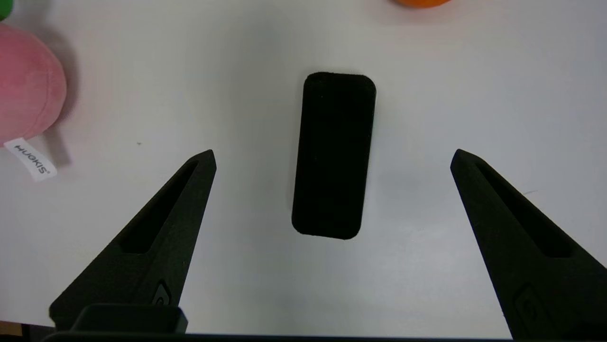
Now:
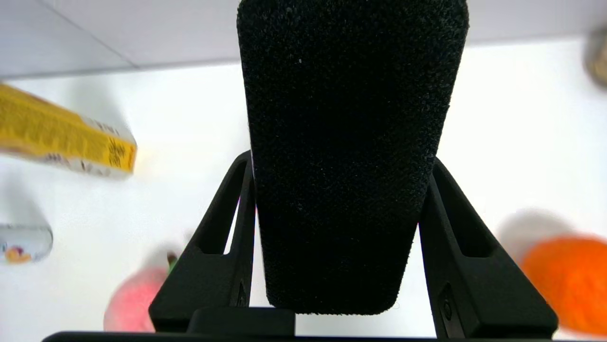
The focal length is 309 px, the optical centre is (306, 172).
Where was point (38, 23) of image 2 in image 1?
out of view
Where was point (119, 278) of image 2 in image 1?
out of view
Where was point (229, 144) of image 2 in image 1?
out of view
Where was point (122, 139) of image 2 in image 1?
out of view
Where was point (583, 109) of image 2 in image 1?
out of view
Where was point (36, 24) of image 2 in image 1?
out of view
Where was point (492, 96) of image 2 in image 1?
out of view
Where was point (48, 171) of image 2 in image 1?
out of view
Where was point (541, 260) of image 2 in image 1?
out of view
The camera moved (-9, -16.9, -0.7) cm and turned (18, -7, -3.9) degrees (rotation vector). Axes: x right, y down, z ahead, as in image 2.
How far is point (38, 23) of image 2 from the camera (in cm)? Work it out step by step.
Same point in image 1: out of view, so can't triangulate
Estimated depth ≈ 36.1 cm
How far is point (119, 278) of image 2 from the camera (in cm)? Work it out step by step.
Same point in image 1: out of view, so can't triangulate
Estimated depth ≈ 39.4 cm
